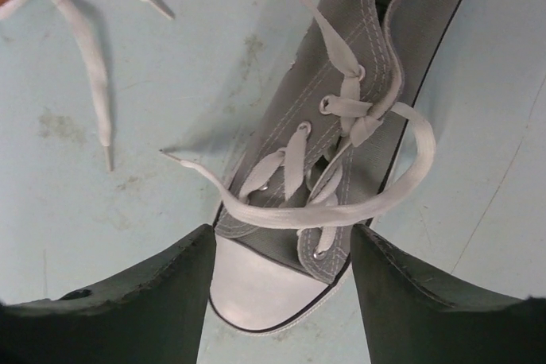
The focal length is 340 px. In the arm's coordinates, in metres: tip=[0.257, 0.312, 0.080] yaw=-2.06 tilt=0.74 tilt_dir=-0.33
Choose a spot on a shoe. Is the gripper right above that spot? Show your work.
Shoe: at (308, 187)
Going straight down, the gripper lands at: (286, 223)
Offset right in the image ≈ 0.010 m
Offset up in the image ≈ 0.017 m
Image right, in the arm's axes = (cos(yaw), sin(yaw)) = (cos(-2.06), sin(-2.06)) = (-0.470, -0.883)
Image up, in the arm's axes = (-sin(yaw), cos(yaw)) = (0.883, -0.470)
Move = offset right × image right + offset up × image up = 0.010 × (-0.470, -0.883) + 0.017 × (0.883, -0.470) = (0.010, -0.017) m
Target = tip + move = (0.257, 0.312) + (0.010, -0.017) = (0.267, 0.295) m
Distance to move = √(0.010² + (-0.017)²) = 0.01972 m
Lined up (within 0.02 m)? 0.01972 < 0.02, so yes
